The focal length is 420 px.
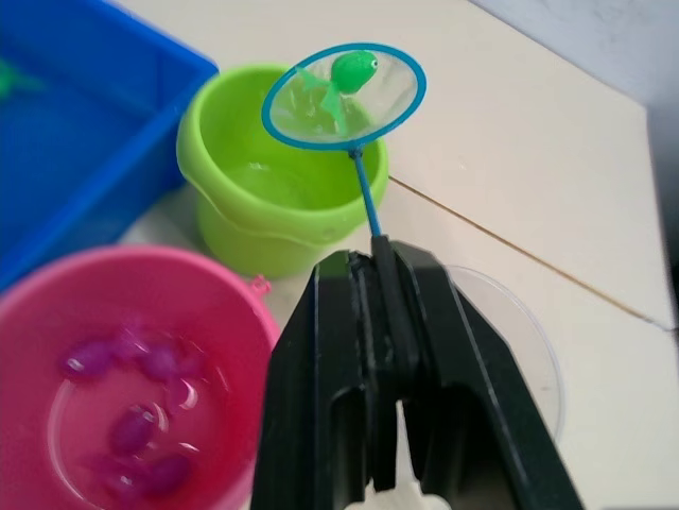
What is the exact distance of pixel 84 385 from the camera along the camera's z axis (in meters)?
0.192

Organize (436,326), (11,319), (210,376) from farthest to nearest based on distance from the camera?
1. (210,376)
2. (11,319)
3. (436,326)

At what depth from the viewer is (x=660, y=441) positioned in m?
0.289

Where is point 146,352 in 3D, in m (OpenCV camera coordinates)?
(-0.094, 0.049, 0.201)

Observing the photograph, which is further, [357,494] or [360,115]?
[360,115]

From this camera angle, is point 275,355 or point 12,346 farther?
point 12,346

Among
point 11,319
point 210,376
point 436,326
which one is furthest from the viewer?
point 210,376

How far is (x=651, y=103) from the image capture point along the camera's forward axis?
0.531 metres

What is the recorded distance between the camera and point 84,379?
191mm

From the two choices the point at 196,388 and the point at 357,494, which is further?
the point at 196,388

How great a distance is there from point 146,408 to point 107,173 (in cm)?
11.2

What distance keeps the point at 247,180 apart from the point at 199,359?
0.391 ft

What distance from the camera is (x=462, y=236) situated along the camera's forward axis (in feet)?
1.061

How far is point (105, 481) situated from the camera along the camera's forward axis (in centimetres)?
17.9

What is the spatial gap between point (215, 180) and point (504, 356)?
158 millimetres

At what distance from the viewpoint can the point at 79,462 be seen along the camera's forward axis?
18.0 cm

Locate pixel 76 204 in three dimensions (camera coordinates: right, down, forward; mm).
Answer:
(-113, -20, 177)

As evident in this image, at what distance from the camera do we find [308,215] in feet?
0.633

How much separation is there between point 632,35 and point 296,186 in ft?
1.731

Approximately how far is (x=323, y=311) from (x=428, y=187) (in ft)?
0.939

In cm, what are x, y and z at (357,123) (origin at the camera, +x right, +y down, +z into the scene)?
(0.8, -5.9, 19.0)

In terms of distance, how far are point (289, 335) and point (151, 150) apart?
0.177m

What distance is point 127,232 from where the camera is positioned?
237 mm
